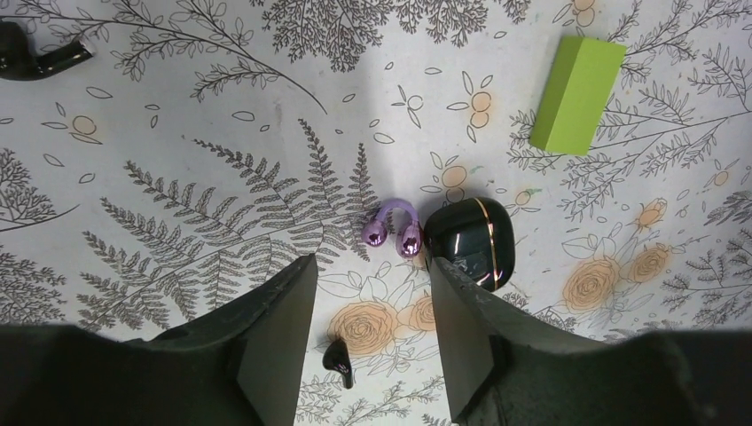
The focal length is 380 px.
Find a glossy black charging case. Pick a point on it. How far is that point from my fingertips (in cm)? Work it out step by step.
Where the fingertips would meet: at (372, 265), depth ≈ 14.9 cm
Glossy black charging case: at (468, 234), depth ≈ 17.6 cm
Forward = object depth - fingertip depth = 17.6 - 14.9 = 2.7 cm
Right of the fingertips ≈ 4.4 cm
Down from the fingertips ≈ -1.1 cm
Total distance = √(forward² + right² + down²) = √(2.7² + 4.4² + (-1.1)²) = 5.3 cm
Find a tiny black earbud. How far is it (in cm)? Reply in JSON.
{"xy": [27, 67], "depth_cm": 12.6}
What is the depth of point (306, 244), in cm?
18.5
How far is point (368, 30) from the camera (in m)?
0.15
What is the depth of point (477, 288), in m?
0.11
